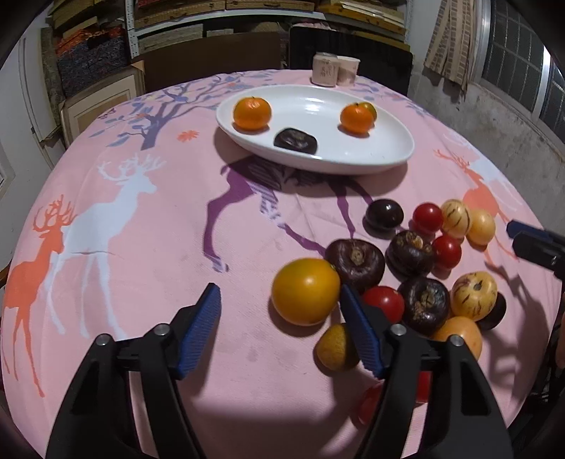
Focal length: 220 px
[request] Camera distance of the spot at pixel (x=332, y=412), in centimetres? Tell me briefly.
[reply] 8.9 centimeters.
[request] So is the spot at pixel (x=118, y=221) further from the camera than 29 centimeters, would you say?
[reply] No.
[request] Give me the difference in range between the spot at pixel (x=393, y=65) and the spot at pixel (x=107, y=264), the first being farther. I need it in centimetres. Tell me briefly.
[reply] Approximately 94.5 centimeters.
[request] Are the camera and the spot at pixel (x=439, y=204) separated by more than 16 centimeters?
[reply] Yes.
